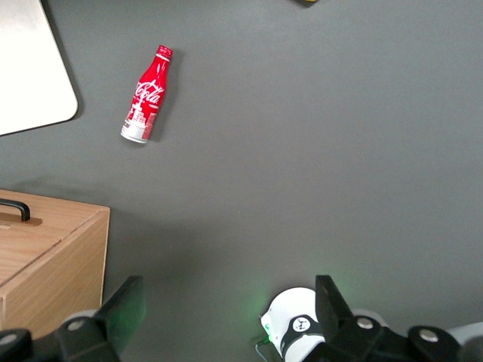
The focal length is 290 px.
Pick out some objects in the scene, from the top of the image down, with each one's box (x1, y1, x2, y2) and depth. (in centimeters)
1. silver laptop: [0, 0, 78, 135]; 57.2 cm
2. red coca-cola bottle: [121, 45, 173, 143]; 54.5 cm
3. wooden box: [0, 190, 109, 338]; 44.8 cm

